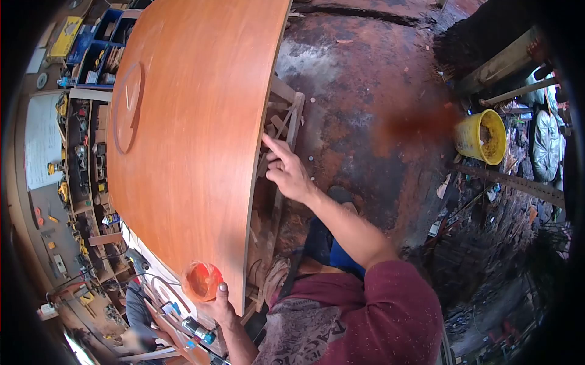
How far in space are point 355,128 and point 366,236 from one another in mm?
917

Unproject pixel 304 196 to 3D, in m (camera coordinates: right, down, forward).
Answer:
(0.025, 0.036, 0.374)

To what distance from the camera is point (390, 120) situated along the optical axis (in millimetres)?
1033

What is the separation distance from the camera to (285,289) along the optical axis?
42.1 cm

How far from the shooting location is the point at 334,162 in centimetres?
121.0

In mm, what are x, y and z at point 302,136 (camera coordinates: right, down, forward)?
(66, -289, 1247)

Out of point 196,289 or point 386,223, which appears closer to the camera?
point 196,289

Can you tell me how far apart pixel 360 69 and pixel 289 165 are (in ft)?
3.557

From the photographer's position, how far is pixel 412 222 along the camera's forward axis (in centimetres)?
111.1

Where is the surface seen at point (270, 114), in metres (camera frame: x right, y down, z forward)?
(-0.157, -0.458, 1.264)

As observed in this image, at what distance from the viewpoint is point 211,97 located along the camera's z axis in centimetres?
39.2

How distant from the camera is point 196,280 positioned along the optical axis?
1.027ft

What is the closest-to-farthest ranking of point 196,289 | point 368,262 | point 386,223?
1. point 196,289
2. point 368,262
3. point 386,223

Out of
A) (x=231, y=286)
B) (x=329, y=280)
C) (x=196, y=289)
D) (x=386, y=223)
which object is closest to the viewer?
(x=196, y=289)

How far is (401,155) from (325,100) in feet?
2.021

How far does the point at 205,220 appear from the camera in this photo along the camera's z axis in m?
0.461

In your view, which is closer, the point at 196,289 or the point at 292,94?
the point at 196,289

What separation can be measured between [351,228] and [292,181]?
0.160 meters

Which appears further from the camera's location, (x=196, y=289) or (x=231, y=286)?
(x=231, y=286)

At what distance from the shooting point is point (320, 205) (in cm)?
37.8

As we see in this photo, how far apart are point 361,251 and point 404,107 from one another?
1.034m

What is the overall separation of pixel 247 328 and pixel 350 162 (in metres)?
2.002

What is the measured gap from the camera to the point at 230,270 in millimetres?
458
